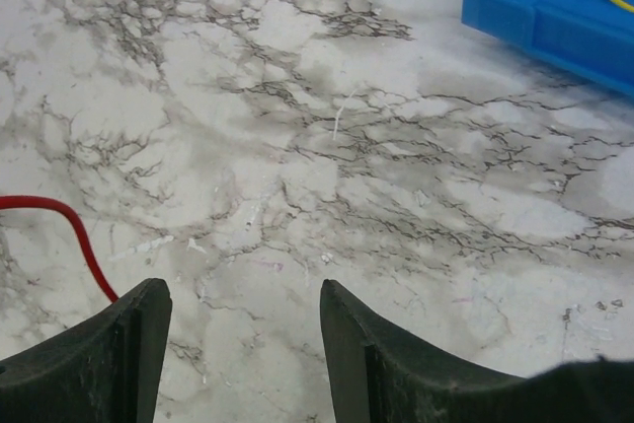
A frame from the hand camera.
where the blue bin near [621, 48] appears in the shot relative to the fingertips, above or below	above
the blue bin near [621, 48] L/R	right
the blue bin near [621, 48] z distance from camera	209 mm
